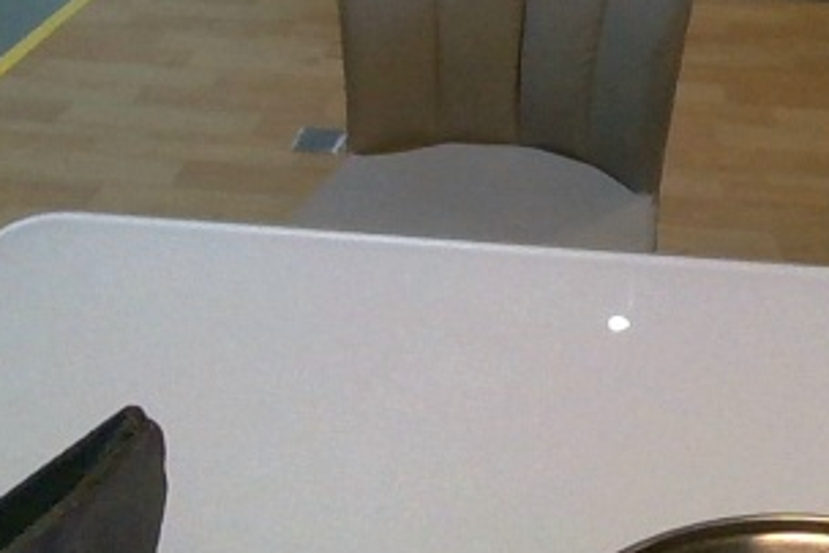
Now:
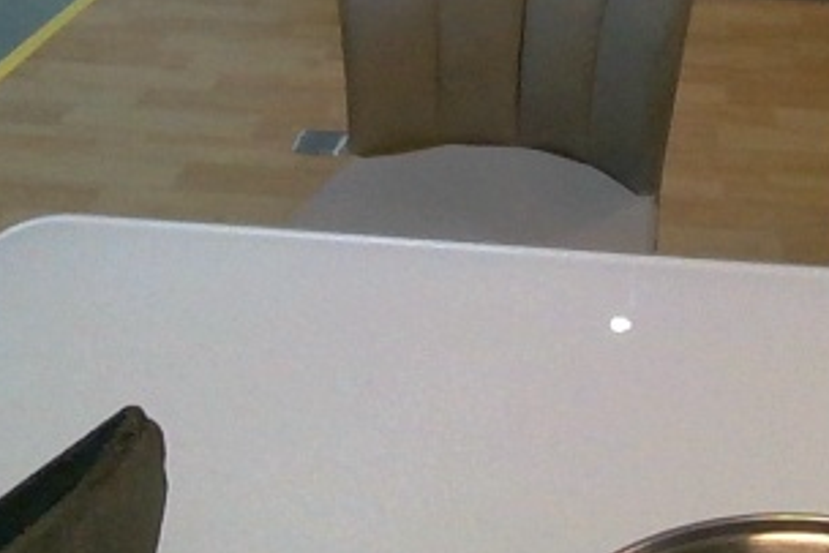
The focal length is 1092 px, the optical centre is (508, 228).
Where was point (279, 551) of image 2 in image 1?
[279, 550]
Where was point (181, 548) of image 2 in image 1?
[181, 547]
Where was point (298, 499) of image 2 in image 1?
[298, 498]
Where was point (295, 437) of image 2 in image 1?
[295, 435]
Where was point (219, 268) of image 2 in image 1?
[219, 266]
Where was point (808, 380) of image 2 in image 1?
[808, 379]
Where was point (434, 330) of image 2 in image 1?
[434, 329]
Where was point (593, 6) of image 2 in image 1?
[593, 5]
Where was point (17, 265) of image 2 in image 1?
[16, 263]
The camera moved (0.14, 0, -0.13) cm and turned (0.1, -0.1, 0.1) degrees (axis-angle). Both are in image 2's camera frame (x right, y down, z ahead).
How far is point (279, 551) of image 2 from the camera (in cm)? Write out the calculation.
In image 1: (279, 550)
Lens distortion: small
Without the rotation = (279, 550) rotated by (-0.1, 0.1, -0.1) degrees = (281, 552)
Parallax in x = 281 - 279 = 2 px, too small to triangulate
Estimated depth ≈ 55.6 cm
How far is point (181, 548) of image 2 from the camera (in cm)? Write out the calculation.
In image 1: (181, 547)
Lens distortion: small
Without the rotation = (181, 547) rotated by (-0.1, 0.1, -0.1) degrees = (183, 549)
Parallax in x = 183 - 181 = 2 px, too small to triangulate
Estimated depth ≈ 55.6 cm
